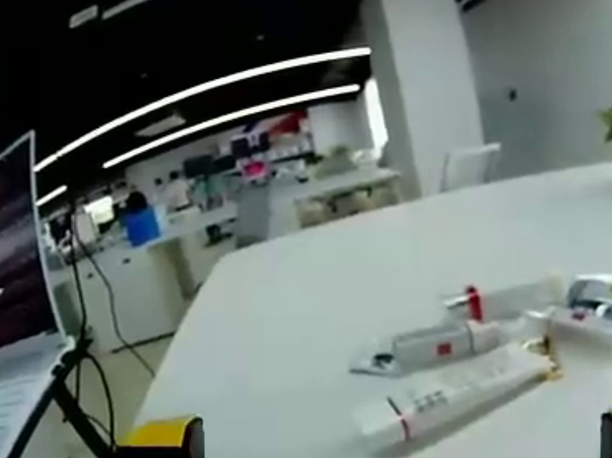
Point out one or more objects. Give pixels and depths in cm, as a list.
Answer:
- white bottle [431, 345]: 32.0 cm
- long white tube [454, 396]: 23.5 cm
- red-banded bottle [499, 300]: 35.2 cm
- small bottle [579, 328]: 24.6 cm

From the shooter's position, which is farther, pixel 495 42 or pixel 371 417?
pixel 495 42

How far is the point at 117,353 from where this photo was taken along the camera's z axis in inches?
100.43

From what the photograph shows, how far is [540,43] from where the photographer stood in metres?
2.12

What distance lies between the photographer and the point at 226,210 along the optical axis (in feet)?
9.28

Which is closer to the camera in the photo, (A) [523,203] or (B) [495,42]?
(A) [523,203]

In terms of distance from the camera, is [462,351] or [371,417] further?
[462,351]

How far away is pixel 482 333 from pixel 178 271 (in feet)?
9.21

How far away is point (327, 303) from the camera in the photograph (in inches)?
21.51

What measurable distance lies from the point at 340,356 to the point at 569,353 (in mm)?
256

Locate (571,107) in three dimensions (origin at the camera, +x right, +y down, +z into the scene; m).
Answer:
(1.950, -1.031, 2.007)

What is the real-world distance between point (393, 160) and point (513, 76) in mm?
1389

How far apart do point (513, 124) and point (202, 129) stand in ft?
14.93

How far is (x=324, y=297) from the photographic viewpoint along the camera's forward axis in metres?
0.58

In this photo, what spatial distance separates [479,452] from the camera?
0.641ft

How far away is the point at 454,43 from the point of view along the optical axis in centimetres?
243.3

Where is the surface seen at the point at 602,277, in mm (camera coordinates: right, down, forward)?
(392, 56, 339)

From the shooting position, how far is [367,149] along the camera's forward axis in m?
4.82
